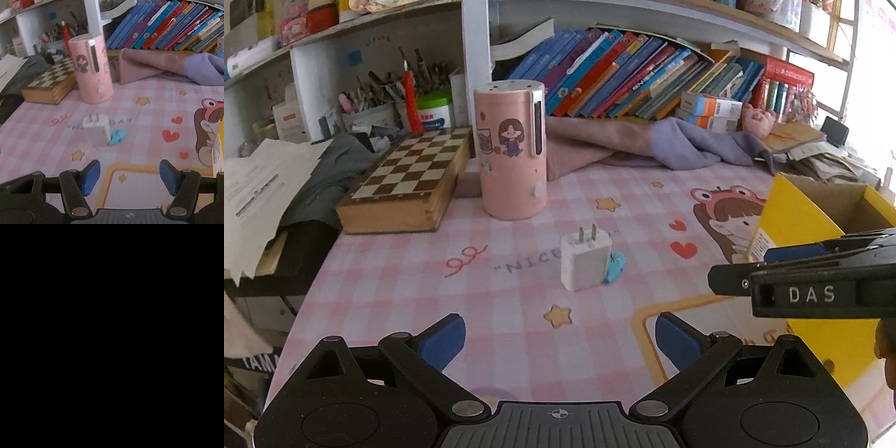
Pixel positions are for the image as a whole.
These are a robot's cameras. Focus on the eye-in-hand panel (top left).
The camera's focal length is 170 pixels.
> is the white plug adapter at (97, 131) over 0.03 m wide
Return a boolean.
True
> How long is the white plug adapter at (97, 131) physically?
0.063 m.
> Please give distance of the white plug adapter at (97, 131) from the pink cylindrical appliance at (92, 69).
0.149 m.
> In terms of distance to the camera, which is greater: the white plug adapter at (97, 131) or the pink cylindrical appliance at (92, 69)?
The pink cylindrical appliance.
